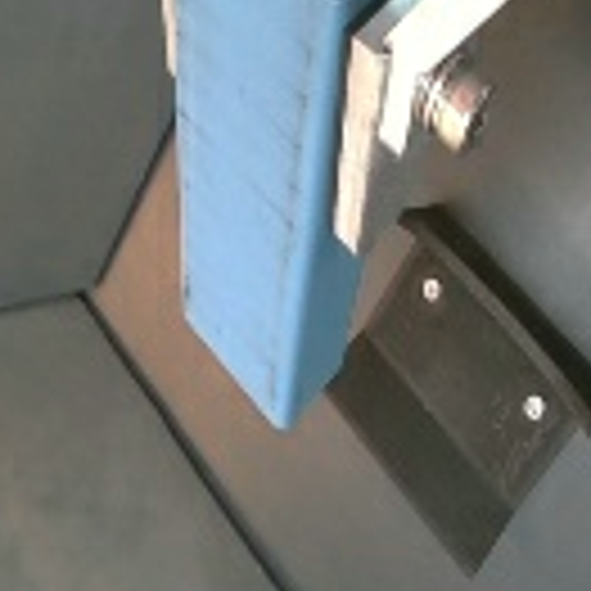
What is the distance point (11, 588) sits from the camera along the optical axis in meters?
0.474

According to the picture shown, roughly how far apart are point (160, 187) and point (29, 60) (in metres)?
0.113

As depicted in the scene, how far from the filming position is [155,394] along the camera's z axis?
53.4 cm

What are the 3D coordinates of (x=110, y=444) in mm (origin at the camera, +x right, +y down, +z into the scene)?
(-137, 82, 515)

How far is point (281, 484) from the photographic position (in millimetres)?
493

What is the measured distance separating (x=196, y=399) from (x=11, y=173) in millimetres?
181

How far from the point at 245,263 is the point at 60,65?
36.0 centimetres

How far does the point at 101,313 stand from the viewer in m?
0.553

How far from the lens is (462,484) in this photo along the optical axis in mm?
420

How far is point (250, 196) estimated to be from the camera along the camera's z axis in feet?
0.474

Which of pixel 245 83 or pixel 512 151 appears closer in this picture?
pixel 245 83

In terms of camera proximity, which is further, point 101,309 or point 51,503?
point 101,309

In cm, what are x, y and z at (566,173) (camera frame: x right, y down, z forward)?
(14.9, -5.1, 39.6)

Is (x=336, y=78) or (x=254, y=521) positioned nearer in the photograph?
(x=336, y=78)

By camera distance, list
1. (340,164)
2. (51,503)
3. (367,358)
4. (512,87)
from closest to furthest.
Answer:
(340,164), (512,87), (367,358), (51,503)

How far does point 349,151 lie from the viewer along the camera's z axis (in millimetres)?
122

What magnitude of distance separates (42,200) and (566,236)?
354mm

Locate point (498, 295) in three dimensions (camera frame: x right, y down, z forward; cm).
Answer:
(10.4, 0.0, 37.0)

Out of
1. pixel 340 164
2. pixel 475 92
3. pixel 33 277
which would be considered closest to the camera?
pixel 475 92

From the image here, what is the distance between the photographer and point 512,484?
41.8cm

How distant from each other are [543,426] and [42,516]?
1.099 ft

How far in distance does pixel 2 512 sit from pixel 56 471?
0.138ft

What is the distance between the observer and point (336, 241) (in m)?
0.147
